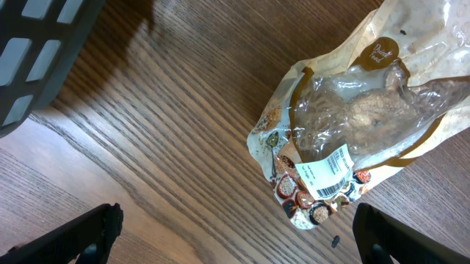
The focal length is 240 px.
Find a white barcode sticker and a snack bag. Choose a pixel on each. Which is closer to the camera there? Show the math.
White barcode sticker: pixel (325, 173), depth ~ 17.4 cm
Snack bag: pixel (369, 103), depth ~ 15.4 cm
Comparison: 15.4 < 17.4
Closer to the camera: snack bag
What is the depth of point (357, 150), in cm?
17.0
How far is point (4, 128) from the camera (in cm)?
13.0
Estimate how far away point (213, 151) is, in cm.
19.6
